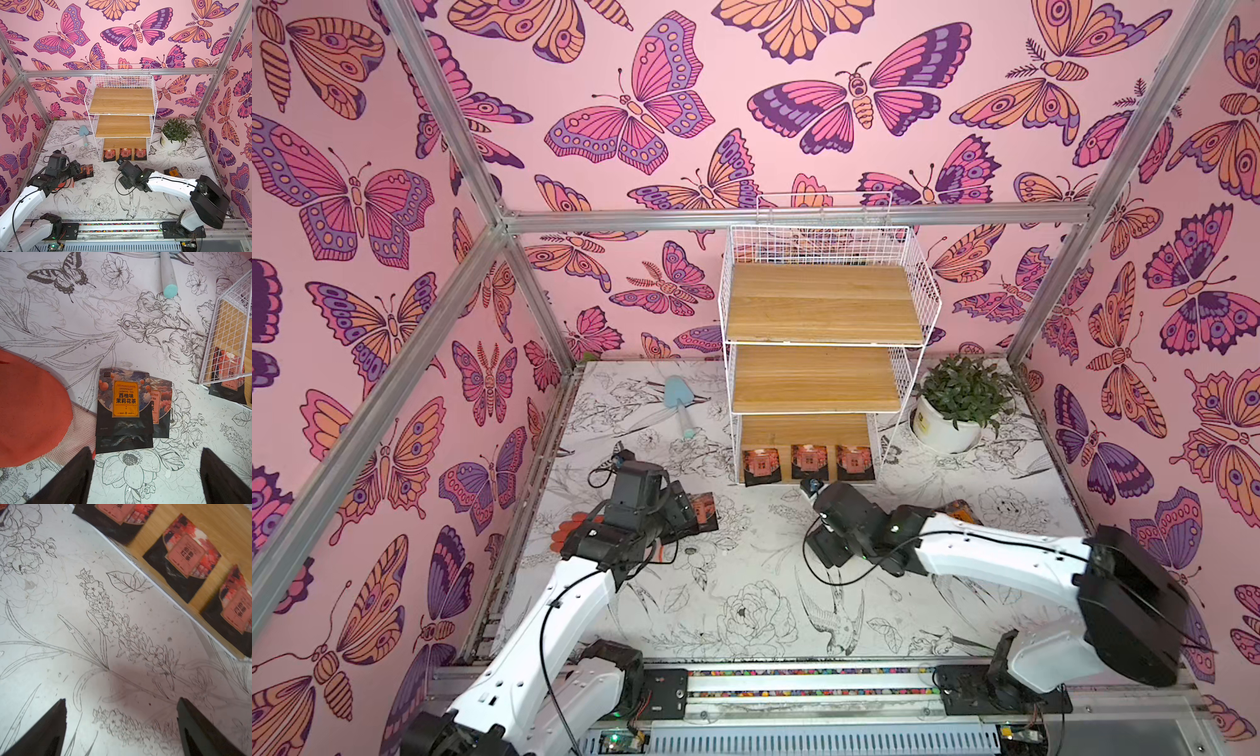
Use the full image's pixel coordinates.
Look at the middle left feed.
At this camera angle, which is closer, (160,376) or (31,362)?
(31,362)

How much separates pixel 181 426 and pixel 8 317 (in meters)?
0.29

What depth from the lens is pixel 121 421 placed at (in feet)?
0.64

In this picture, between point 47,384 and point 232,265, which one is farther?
point 232,265

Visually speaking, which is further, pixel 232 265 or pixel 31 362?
pixel 232 265

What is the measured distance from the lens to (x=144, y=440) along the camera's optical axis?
196 mm

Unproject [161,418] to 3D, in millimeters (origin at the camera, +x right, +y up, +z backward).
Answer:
(59, -61, -225)

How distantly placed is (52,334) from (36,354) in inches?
1.34

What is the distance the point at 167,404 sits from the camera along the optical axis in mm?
230

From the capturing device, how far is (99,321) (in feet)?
0.77

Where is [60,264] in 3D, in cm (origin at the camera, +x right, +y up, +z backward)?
(-10.0, 16.8, -23.8)

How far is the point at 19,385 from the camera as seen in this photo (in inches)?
7.50

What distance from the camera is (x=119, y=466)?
0.21 m

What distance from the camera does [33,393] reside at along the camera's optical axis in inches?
7.69

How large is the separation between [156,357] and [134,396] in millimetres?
78

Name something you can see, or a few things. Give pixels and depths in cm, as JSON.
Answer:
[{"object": "orange rubber glove", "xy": [6, 400], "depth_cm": 18.5}, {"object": "table", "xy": [17, 306], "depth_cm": 21.8}]

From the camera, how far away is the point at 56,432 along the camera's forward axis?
0.19 meters

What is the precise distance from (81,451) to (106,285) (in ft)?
0.80
